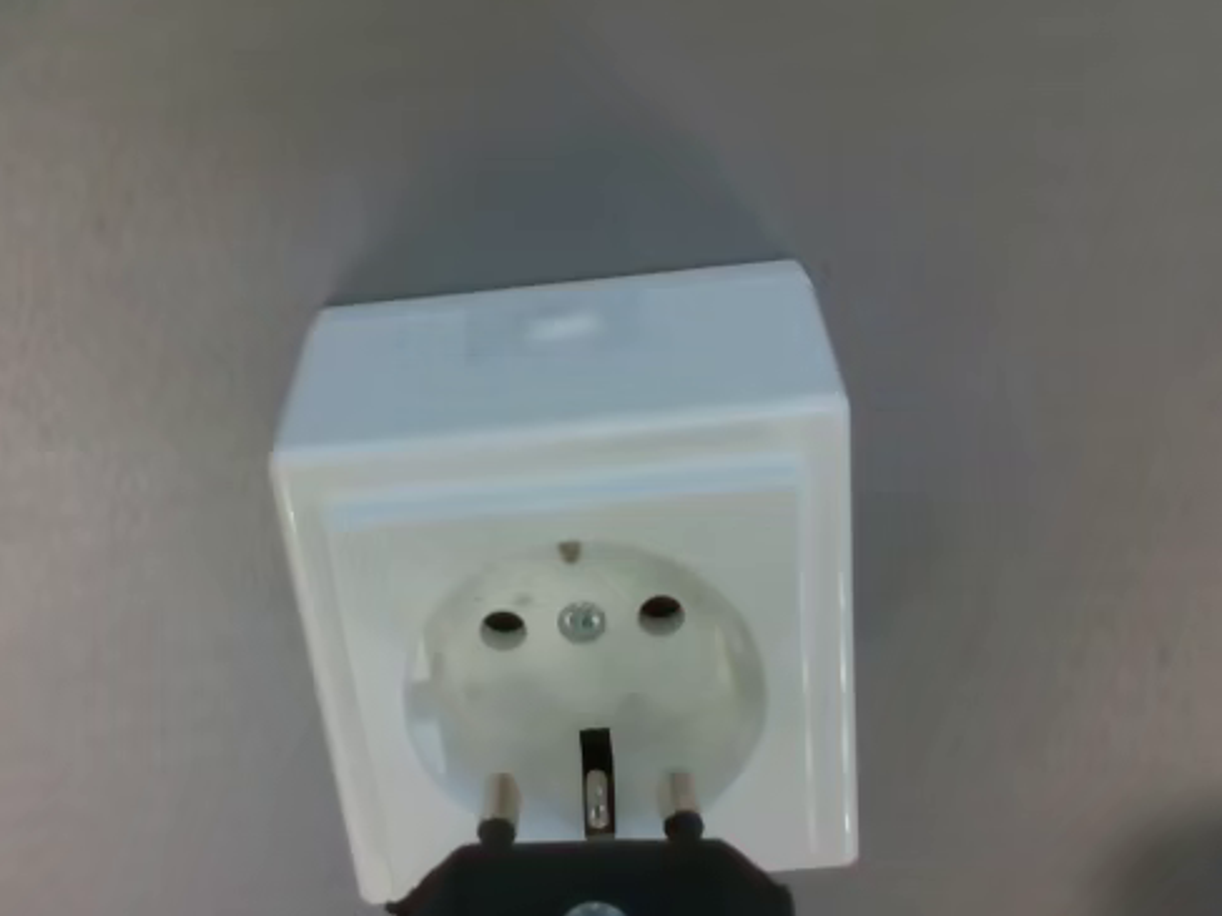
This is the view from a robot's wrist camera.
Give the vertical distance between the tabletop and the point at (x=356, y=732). ~4.9 cm.
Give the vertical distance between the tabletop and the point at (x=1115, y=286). ~0.0 cm.
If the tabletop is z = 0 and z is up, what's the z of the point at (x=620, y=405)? ~4.3 cm.
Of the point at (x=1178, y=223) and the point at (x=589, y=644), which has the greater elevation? The point at (x=589, y=644).
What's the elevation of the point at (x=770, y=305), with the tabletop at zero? ~1.8 cm.
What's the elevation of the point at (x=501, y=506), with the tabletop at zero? ~5.0 cm.
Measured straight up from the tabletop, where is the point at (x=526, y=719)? ~3.5 cm.
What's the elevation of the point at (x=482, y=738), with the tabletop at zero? ~3.9 cm.
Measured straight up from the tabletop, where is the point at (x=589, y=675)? ~3.3 cm.
